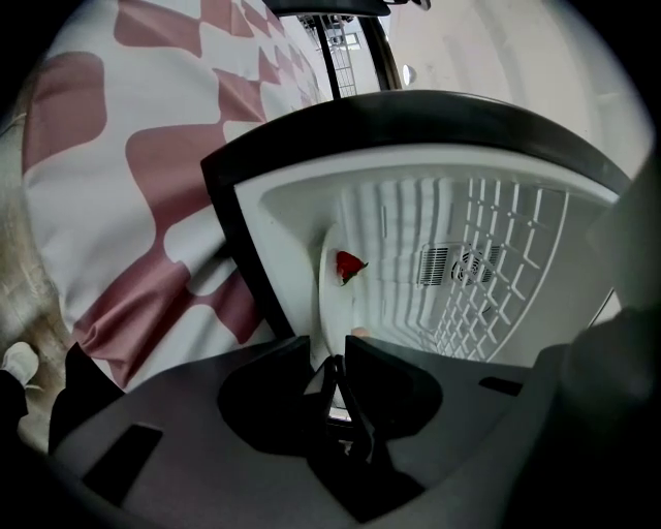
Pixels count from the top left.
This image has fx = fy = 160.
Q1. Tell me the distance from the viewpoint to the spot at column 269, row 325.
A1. 15.4 cm

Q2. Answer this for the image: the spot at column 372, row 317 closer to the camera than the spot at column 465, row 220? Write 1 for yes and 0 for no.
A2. 0

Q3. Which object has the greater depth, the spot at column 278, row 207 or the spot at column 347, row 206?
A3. the spot at column 347, row 206

